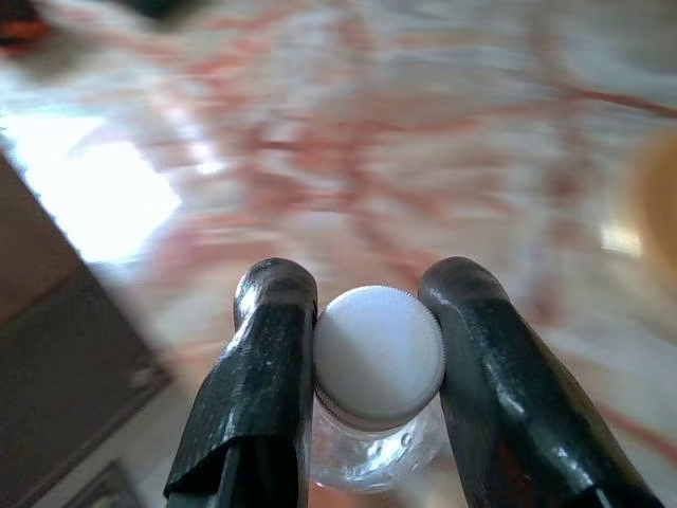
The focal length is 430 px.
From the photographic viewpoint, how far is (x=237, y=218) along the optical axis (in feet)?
0.996

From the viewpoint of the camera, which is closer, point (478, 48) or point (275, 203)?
point (275, 203)

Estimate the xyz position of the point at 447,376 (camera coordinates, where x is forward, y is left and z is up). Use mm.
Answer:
(82, -20, -23)

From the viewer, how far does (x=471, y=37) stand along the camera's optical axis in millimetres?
378

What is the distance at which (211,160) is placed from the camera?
1.115 ft

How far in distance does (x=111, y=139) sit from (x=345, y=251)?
247 mm

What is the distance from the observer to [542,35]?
366 mm

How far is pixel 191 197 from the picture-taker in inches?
12.67

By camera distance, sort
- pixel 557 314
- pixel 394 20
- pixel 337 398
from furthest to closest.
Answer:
pixel 394 20 > pixel 557 314 > pixel 337 398

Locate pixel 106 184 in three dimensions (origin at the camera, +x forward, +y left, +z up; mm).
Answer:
(345, 189, 56)

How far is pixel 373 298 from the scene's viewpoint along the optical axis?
8.9 centimetres

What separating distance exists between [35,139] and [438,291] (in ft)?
1.457

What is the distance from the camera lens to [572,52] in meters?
0.348

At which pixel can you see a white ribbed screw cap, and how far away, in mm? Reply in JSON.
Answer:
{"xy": [379, 355], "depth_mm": 81}

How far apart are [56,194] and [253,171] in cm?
16.8

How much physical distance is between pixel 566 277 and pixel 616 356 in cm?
4.8

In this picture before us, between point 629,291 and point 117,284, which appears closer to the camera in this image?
point 629,291

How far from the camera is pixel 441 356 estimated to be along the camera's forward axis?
0.272 ft
